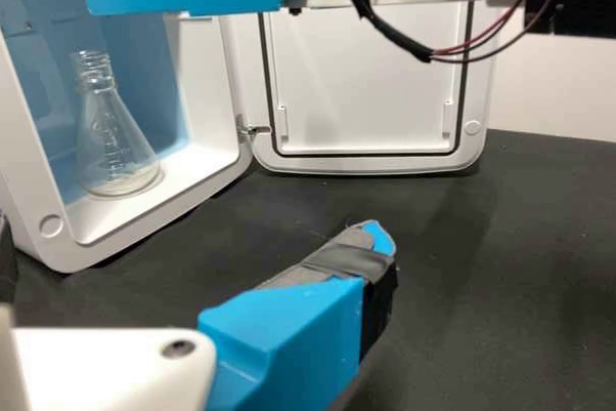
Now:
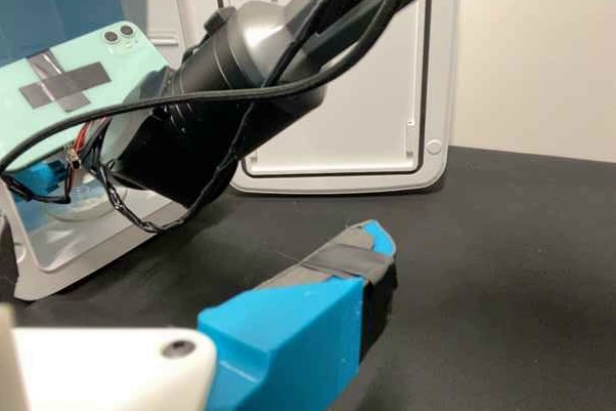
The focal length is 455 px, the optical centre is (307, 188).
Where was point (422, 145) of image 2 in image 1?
[459, 125]
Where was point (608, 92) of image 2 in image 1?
out of view
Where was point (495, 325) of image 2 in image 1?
[538, 311]
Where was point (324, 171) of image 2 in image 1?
[356, 152]
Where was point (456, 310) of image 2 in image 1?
[496, 294]
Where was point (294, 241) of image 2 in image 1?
[325, 221]
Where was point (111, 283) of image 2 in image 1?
[145, 258]
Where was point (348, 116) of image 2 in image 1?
[383, 95]
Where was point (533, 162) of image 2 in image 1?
[574, 146]
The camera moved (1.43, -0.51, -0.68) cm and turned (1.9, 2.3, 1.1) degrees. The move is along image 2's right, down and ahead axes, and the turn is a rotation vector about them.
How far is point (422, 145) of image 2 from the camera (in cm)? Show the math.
In image 1: (459, 125)
Lens distortion: small
With the camera's turn undone = (459, 125) rotated by (-1.9, -2.3, -1.1) degrees = (437, 138)
Shift in x = 437 - 422 = 15 px
Pixels from centre = 437 - 307 = 130 px
Depth = (focal length * move right - pixels from centre * move ahead) / shift = (455 * 1.43 - 130 * (-0.68)) / 15 = (650.65 - (-88.4)) / 15 = 739.05 / 15 = 49.3 cm
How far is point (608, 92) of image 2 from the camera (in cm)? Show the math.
In image 1: out of view, so can't triangulate
Estimated depth: about 53.5 cm
